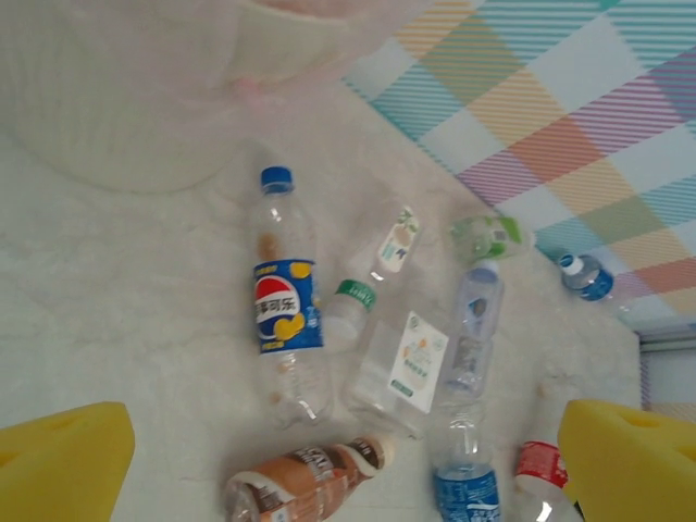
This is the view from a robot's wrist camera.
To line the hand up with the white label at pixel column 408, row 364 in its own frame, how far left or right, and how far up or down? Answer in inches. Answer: Right 2.6 in and down 8.1 in.
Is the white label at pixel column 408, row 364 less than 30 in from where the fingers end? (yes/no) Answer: Yes.
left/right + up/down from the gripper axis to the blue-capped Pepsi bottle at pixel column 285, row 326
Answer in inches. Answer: Left 1.8 in and down 5.2 in.
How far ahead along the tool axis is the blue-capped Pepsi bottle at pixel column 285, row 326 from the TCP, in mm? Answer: Approx. 227 mm.
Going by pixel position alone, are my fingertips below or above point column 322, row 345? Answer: Below.
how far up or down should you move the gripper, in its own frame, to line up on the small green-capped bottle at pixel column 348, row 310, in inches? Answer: Down 5.8 in.
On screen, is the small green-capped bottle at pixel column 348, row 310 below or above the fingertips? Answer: Above.
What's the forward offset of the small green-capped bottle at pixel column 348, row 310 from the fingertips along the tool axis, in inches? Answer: Approx. 11.0 in.
